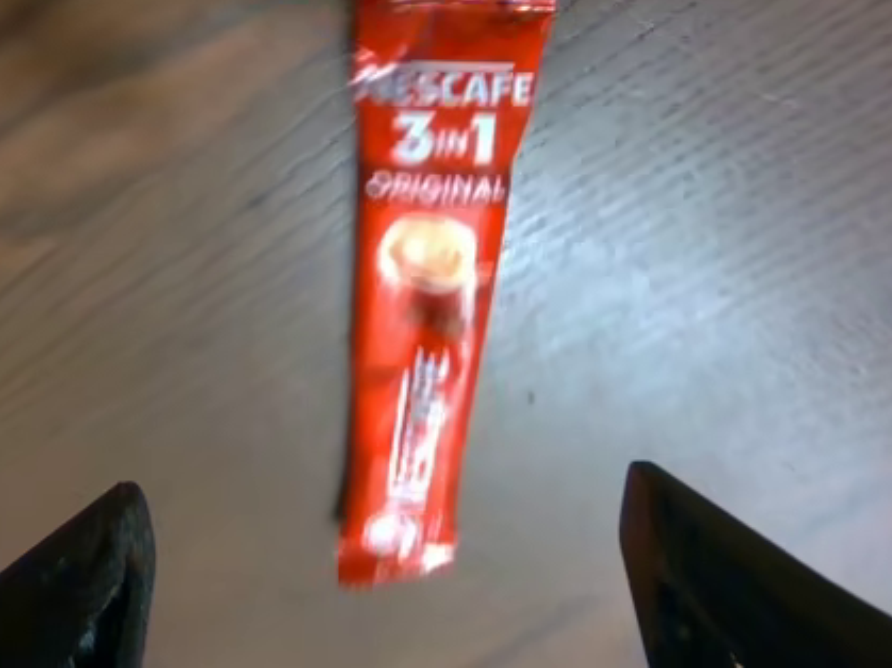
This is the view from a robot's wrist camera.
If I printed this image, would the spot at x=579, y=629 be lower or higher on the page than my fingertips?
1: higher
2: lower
2
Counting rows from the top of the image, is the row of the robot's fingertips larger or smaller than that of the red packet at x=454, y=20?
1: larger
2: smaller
1
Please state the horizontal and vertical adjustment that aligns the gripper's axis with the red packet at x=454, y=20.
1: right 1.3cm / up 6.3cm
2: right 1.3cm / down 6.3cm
1
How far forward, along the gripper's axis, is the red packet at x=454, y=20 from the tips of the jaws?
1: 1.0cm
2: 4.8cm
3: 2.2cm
2
